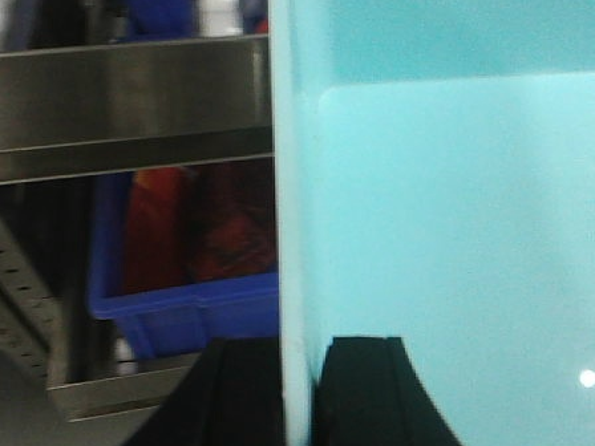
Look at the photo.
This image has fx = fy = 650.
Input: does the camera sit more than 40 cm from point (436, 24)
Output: No
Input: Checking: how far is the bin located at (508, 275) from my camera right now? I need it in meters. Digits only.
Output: 0.218
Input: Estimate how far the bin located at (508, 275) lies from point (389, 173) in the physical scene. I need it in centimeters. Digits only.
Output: 5.2
